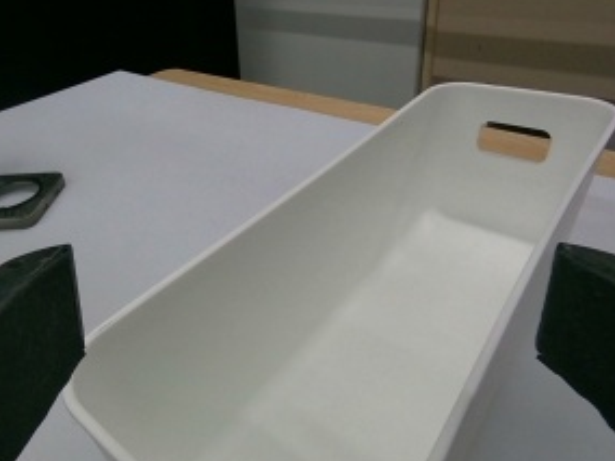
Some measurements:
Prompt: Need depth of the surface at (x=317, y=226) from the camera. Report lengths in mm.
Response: 222 mm

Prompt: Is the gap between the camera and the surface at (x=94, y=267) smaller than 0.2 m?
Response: No

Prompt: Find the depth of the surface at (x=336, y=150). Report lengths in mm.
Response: 445 mm

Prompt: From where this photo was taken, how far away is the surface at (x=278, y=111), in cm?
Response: 54 cm

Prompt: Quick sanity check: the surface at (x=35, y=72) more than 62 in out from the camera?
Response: No

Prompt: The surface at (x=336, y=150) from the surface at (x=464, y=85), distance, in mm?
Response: 169 mm

